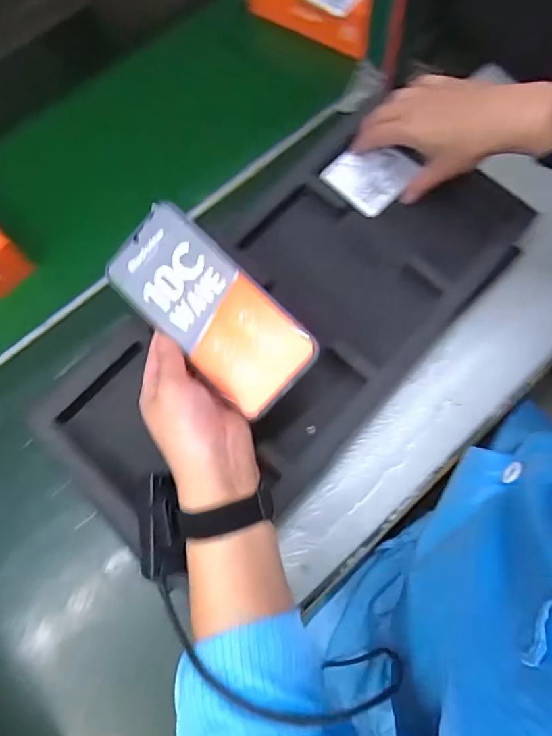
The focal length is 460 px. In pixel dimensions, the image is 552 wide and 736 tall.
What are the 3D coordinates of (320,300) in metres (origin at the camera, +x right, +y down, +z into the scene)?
(0.043, -0.065, 0.443)

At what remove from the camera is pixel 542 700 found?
6.85 inches

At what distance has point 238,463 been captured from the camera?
0.311 metres

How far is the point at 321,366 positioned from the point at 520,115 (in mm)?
258

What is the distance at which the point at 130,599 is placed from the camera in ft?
1.467

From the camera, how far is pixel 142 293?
1.199ft

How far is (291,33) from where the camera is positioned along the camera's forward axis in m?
0.654

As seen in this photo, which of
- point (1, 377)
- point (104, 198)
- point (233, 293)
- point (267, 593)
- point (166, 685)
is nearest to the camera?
point (267, 593)

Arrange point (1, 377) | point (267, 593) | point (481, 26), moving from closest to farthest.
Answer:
point (267, 593)
point (1, 377)
point (481, 26)

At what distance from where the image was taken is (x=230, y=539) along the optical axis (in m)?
0.297

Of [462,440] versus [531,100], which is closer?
[531,100]

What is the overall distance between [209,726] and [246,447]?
0.542 feet

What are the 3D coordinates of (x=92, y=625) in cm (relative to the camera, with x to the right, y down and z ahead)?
(-17.3, 24.5, 43.7)

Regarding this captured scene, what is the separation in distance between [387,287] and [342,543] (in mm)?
251

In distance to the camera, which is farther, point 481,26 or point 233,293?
point 481,26

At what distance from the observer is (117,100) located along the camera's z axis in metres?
0.770

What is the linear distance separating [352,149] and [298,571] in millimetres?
430

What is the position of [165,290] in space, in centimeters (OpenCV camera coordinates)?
(-8.6, -6.1, 36.3)

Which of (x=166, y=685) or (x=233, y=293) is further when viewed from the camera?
(x=166, y=685)

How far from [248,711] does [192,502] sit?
0.402 ft

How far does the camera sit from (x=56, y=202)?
2.976 ft

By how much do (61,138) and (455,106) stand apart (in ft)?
2.297

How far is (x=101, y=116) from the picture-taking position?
2.607 feet
